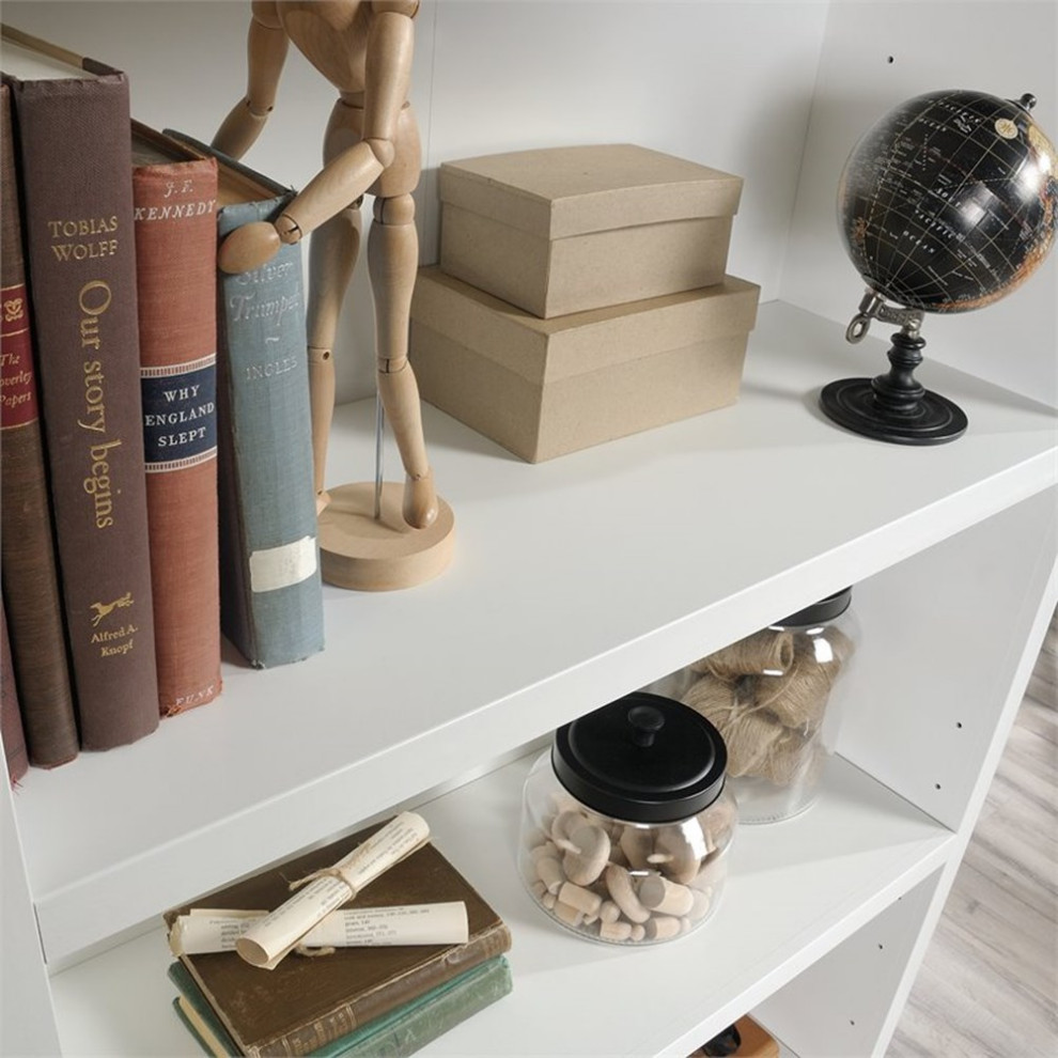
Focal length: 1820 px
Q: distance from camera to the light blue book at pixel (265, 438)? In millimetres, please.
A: 712 millimetres.
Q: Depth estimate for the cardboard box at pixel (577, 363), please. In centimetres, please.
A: 92.1 centimetres.
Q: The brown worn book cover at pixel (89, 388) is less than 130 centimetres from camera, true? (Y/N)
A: Y.
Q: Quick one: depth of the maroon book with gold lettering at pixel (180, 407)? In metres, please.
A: 0.680 metres.
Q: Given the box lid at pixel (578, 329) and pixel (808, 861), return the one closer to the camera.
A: The box lid at pixel (578, 329).
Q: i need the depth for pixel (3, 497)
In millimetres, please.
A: 648 millimetres.
